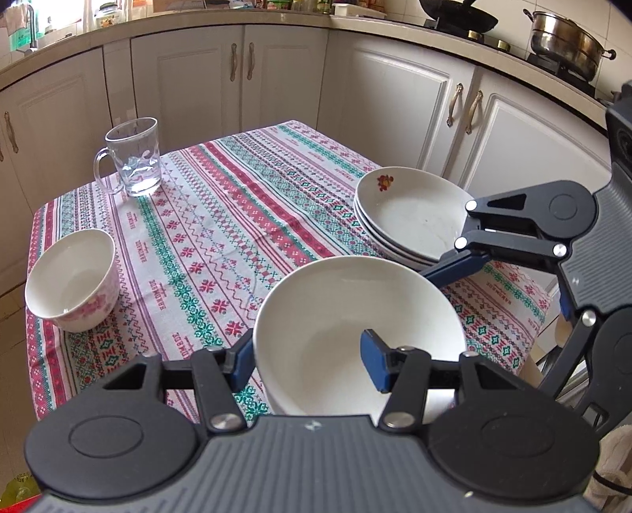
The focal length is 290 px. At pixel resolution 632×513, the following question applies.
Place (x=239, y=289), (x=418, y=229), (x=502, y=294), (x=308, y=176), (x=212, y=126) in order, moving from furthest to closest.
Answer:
1. (x=212, y=126)
2. (x=308, y=176)
3. (x=418, y=229)
4. (x=502, y=294)
5. (x=239, y=289)

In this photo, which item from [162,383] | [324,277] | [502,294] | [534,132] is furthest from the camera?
[534,132]

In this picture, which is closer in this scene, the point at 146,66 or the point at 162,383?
the point at 162,383

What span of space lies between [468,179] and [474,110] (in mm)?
220

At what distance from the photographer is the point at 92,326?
20.8 cm

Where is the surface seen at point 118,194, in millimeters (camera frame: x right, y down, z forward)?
(-293, -108, 364)

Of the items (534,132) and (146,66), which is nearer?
(534,132)

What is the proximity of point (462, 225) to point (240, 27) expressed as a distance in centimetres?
91.2

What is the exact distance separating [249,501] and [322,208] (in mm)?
353

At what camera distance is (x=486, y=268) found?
32.4 centimetres

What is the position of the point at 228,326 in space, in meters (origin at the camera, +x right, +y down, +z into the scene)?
(-0.073, 0.052, 0.245)

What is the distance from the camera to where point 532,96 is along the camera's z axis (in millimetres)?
500

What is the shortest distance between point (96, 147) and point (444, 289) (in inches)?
38.82

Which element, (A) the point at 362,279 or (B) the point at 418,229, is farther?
(B) the point at 418,229

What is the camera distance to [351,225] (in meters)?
0.356

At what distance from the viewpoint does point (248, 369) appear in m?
0.119

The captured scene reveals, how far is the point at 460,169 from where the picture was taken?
2.598 feet

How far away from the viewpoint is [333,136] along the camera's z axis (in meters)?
1.169

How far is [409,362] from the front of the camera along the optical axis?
0.309 feet

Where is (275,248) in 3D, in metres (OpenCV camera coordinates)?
(-0.040, -0.019, 0.316)

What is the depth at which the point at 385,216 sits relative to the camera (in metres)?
0.363

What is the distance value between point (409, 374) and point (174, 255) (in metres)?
0.282

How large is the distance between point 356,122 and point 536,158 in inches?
26.62
